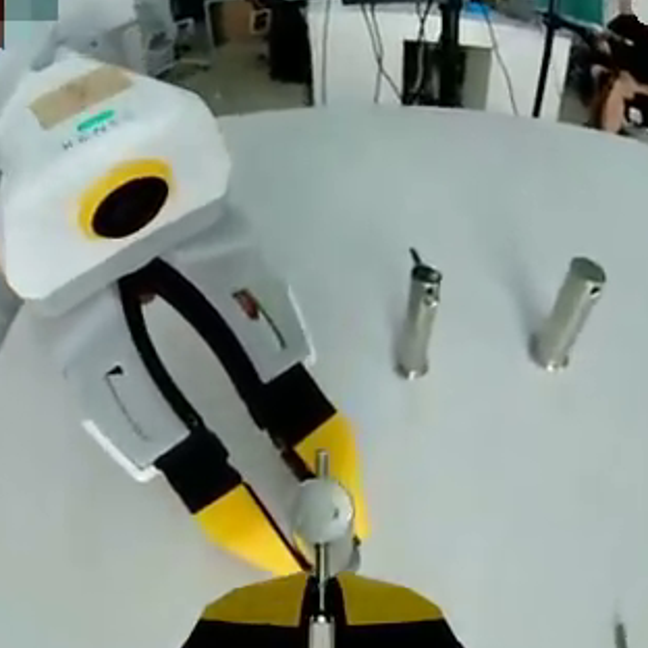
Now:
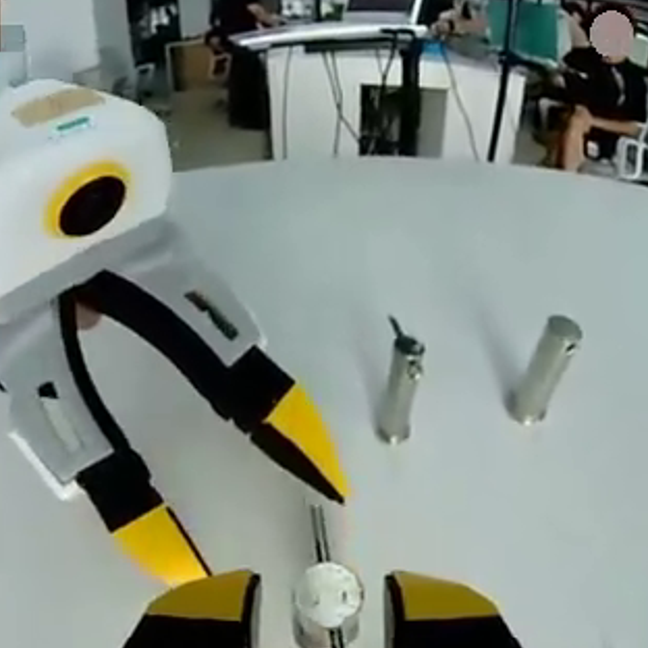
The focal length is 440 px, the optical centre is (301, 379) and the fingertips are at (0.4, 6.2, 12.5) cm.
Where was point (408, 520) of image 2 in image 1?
[419, 458]
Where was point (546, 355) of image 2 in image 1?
[570, 299]
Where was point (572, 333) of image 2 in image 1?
[595, 276]
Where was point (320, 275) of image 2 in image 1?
[349, 212]
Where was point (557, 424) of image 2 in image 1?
[580, 372]
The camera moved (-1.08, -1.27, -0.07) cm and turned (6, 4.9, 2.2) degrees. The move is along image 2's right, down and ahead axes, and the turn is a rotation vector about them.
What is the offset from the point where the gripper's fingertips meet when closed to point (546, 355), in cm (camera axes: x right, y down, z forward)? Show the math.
In image 1: (570, 299)
Lens distortion: too large to triangulate
Depth by eye ≈ 19.5 cm
Right of the camera ≈ 12.2 cm
Down from the camera ≈ -1.2 cm
Offset = (right, down, depth) − fingertips = (12.2, -1.2, 19.5) − (0.4, 6.2, 12.5) = (11.8, -7.4, 7.0) cm
Would the fingertips close on that exact spot? no
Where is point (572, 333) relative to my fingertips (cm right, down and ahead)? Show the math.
In image 1: (595, 276)
Lens distortion: too large to triangulate
Depth by eye ≈ 18.4 cm
Right of the camera ≈ 13.1 cm
Down from the camera ≈ -2.2 cm
Offset = (right, down, depth) − fingertips = (13.1, -2.2, 18.4) − (0.4, 6.2, 12.5) = (12.7, -8.4, 5.9) cm
Would the fingertips close on that exact spot? no
